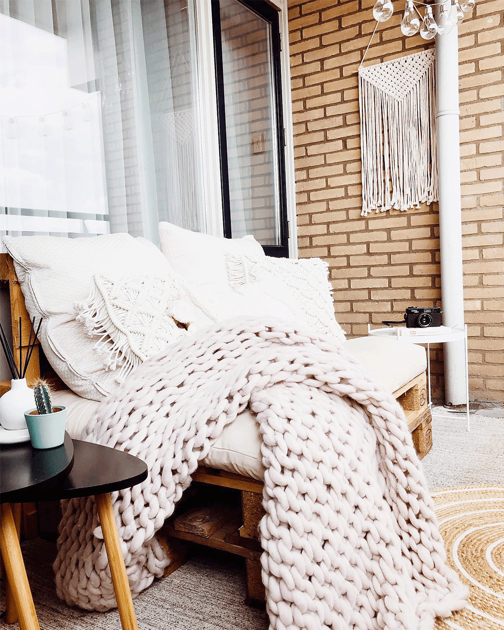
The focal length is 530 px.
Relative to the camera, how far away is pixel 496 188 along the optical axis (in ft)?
9.27

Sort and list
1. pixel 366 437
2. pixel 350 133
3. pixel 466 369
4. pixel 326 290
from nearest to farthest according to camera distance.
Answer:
pixel 366 437, pixel 326 290, pixel 466 369, pixel 350 133

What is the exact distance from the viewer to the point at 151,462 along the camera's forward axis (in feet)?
3.73

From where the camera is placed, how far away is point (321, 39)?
3289 mm

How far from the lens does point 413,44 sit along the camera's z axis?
2.98 meters

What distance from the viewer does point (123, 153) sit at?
2217mm

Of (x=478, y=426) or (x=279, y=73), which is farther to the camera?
(x=279, y=73)

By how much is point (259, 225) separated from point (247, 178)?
0.93 ft

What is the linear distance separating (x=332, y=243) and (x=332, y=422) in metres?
2.31

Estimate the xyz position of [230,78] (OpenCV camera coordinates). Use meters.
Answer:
(-0.12, -1.32, 2.97)

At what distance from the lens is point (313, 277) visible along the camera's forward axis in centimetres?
219

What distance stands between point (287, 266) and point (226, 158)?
39.7 inches

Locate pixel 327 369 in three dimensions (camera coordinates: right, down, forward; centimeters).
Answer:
(18, 13, 124)

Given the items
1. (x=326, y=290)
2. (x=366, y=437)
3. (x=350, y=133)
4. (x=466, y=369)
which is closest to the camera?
(x=366, y=437)

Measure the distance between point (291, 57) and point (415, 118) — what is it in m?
0.96

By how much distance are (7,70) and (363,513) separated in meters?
1.73

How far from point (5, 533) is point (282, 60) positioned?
3.26 metres

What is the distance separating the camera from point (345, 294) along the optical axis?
3.32m

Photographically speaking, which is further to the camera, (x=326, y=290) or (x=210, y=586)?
(x=326, y=290)

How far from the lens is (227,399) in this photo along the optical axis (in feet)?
3.86

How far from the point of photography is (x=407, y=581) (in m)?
1.10

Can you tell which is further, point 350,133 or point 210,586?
point 350,133

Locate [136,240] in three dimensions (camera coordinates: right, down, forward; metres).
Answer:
(-0.39, -0.25, 1.78)
